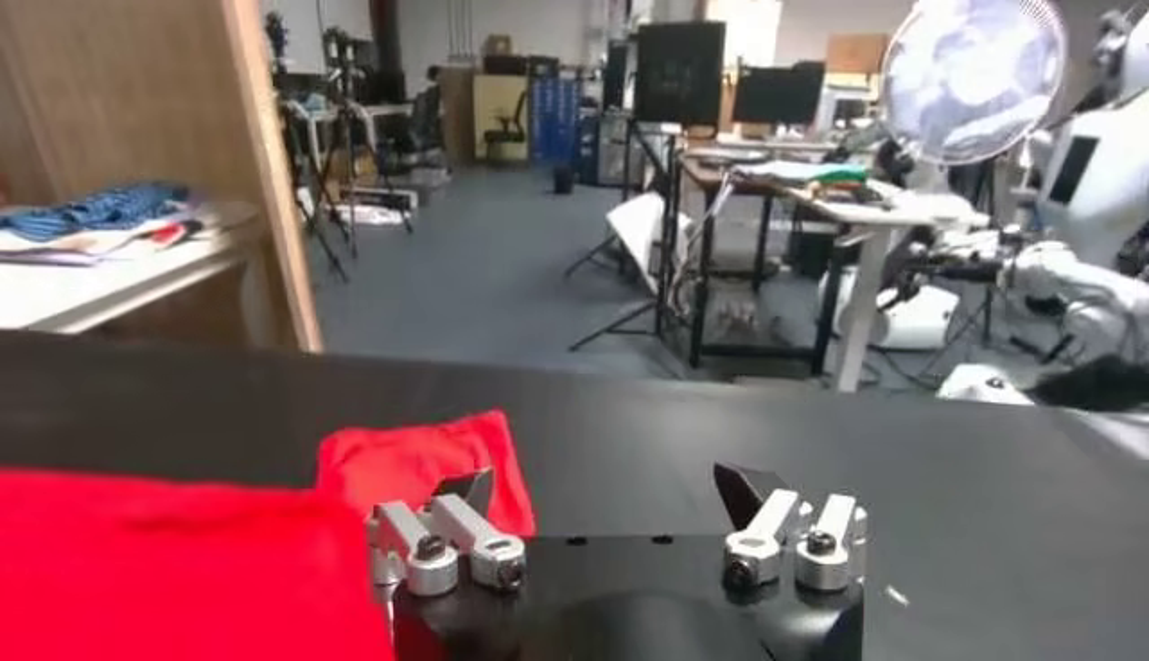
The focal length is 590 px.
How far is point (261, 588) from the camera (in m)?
0.32
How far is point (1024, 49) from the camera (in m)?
1.17
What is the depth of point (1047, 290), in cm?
123.6
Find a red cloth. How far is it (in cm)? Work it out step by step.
Position in the image: (381, 464)
Edge pixels: (319, 450), (520, 475)
Size in the image = √((520 - 319)² + (475 - 450)²) = 203 px
Real size ≈ 15.0 cm
Depth = focal length × real size / size in the image = 590 × 15.0 / 203 = 43.6 cm
